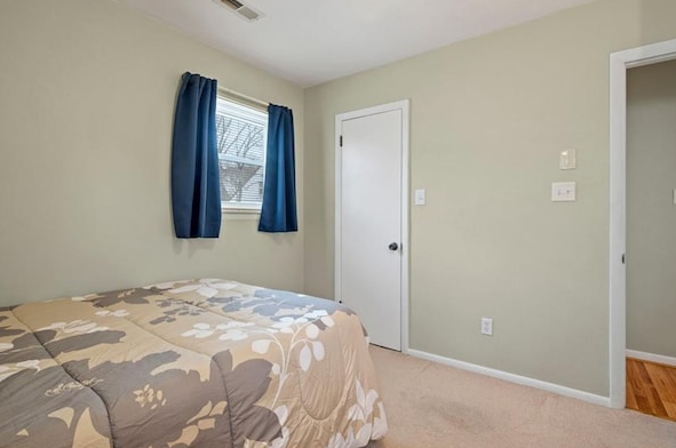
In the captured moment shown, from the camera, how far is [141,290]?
1973 mm

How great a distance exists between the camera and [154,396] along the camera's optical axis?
34.4 inches

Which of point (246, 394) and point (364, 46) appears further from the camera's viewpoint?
point (364, 46)

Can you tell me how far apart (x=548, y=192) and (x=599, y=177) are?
0.89 feet

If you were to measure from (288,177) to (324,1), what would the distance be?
1.48 metres

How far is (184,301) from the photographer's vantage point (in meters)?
1.76

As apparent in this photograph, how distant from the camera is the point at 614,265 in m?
2.02

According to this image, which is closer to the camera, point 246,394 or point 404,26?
point 246,394

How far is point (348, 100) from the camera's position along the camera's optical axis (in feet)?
10.3

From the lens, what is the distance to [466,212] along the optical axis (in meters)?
2.54

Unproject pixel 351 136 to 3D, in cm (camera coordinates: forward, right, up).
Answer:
(313, 12, 82)

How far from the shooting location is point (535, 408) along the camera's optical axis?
199cm

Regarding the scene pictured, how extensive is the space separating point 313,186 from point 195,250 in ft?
4.49

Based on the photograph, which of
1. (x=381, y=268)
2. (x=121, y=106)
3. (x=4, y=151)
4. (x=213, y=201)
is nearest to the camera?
(x=4, y=151)

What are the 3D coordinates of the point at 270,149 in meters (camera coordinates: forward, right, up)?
(3.03, -0.62, 0.68)

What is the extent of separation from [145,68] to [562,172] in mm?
2802

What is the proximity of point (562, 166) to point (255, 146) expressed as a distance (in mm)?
2351

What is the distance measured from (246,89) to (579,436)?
3.24 metres

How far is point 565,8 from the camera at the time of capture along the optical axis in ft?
7.14

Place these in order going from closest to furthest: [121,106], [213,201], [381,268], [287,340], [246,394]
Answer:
[246,394]
[287,340]
[121,106]
[213,201]
[381,268]

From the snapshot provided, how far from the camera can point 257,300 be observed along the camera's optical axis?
1760 mm

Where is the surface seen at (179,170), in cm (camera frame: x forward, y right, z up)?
(230, -112, 37)

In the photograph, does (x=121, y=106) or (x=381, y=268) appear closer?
(x=121, y=106)
